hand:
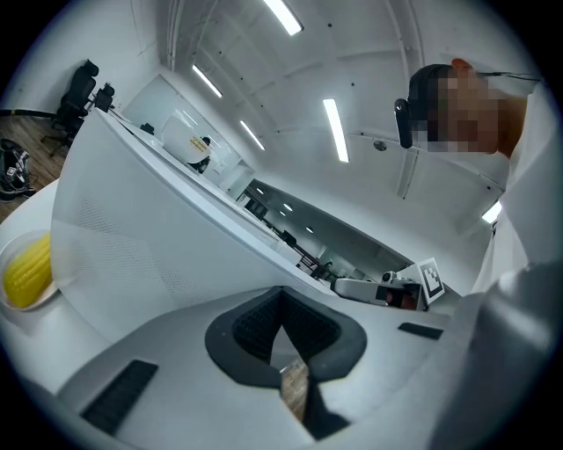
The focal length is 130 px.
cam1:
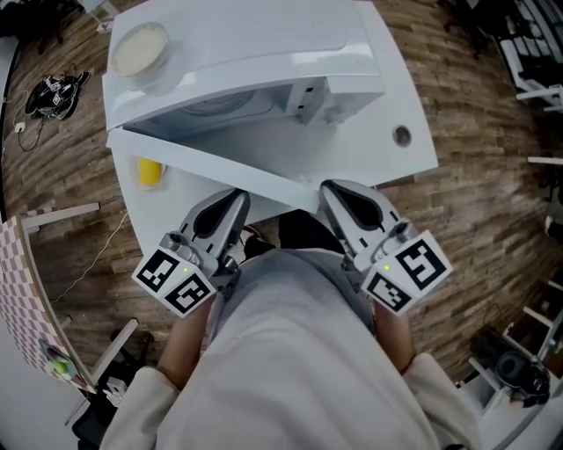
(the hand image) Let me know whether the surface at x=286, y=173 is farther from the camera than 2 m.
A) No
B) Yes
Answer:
B)
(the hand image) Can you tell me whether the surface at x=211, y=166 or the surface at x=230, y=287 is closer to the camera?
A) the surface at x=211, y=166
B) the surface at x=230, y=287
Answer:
B)
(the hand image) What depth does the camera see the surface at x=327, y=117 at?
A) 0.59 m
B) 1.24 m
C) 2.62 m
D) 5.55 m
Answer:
C)
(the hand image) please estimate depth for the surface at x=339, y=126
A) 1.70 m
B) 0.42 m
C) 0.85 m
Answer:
A)
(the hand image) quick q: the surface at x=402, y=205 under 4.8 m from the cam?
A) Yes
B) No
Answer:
A)
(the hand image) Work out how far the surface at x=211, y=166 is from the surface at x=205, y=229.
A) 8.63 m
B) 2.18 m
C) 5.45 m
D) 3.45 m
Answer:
C)
